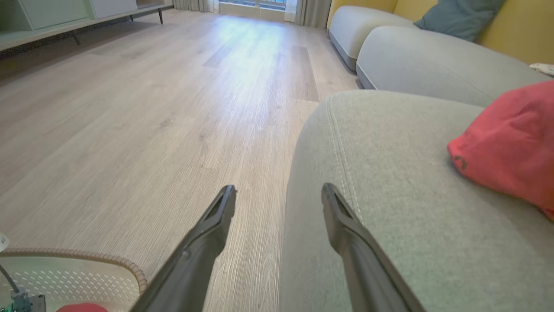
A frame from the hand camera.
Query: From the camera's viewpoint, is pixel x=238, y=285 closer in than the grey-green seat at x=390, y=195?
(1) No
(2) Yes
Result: (1)
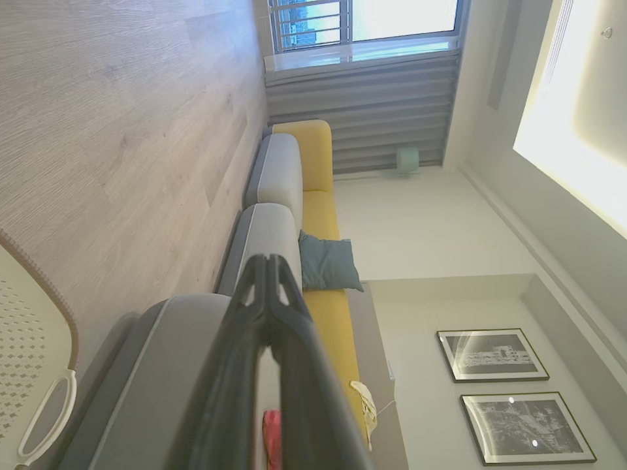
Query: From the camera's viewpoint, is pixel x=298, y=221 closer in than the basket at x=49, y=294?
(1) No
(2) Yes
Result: (1)
